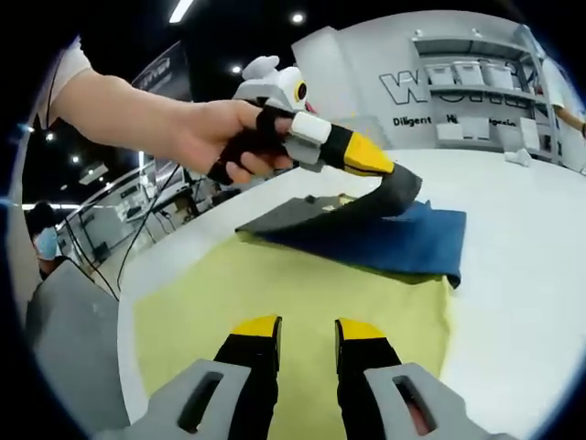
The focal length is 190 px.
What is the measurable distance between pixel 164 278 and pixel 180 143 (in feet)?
0.861

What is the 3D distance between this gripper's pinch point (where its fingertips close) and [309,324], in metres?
0.030

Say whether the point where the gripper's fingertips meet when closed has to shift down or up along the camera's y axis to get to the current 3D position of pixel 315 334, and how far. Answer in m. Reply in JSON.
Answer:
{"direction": "down", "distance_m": 0.026}

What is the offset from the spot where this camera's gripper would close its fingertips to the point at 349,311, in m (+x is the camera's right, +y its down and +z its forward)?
(0.026, 0.012, 0.020)

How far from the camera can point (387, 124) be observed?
2100 millimetres

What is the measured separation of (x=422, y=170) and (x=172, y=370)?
63.5cm

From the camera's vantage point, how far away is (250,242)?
0.317 meters

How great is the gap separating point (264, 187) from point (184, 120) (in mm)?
604

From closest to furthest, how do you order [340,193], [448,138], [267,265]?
[267,265] < [340,193] < [448,138]

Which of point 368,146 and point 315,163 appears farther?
point 315,163

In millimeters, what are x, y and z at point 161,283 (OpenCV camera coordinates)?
(-257, 97, 270)

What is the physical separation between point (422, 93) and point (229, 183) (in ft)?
8.609

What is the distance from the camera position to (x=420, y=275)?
5.91 inches

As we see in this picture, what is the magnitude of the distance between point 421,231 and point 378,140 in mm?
1212

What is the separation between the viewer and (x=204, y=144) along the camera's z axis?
163 millimetres

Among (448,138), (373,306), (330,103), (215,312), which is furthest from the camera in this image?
(330,103)

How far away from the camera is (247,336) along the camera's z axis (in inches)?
3.12

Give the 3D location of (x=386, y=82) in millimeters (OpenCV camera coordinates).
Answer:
(1054, -1896, 1783)

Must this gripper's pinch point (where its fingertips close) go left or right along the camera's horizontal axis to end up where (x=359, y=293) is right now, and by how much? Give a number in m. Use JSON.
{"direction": "right", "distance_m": 0.037}

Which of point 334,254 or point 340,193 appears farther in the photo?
point 340,193

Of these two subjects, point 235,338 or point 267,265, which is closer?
point 235,338

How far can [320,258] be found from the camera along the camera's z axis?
22.7 cm

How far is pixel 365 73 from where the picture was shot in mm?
1845

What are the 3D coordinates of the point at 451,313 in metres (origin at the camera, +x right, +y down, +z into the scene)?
(0.113, 0.064, 0.107)

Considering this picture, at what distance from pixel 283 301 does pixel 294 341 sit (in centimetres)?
5.0

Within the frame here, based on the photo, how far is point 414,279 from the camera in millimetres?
152

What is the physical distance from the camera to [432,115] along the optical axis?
5.483 feet
